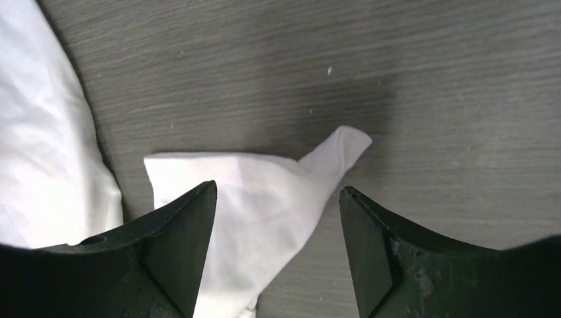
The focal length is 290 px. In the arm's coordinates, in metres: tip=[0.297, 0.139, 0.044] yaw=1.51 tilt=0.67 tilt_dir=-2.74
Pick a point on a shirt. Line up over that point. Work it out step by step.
Shirt: pixel (264, 189)
Going straight down, the gripper lands at: (288, 179)
Error right in the image ≈ -0.016 m
Error up in the image ≈ -0.010 m
Image right, in the arm's axes = (cos(yaw), sin(yaw)) = (cos(1.51), sin(1.51)) = (0.061, 0.998)
Image up, in the arm's axes = (-sin(yaw), cos(yaw)) = (-0.998, 0.061)
Move = error right × image right + error up × image up = -0.016 × (0.061, 0.998) + (-0.010) × (-0.998, 0.061) = (0.009, -0.017) m
New position = tip + move = (0.297, 0.139) + (0.009, -0.017) = (0.306, 0.122) m
Distance to move = √(0.009² + (-0.017)²) = 0.019 m
Already lined up (within 0.02 m)? 0.019 < 0.02, so yes
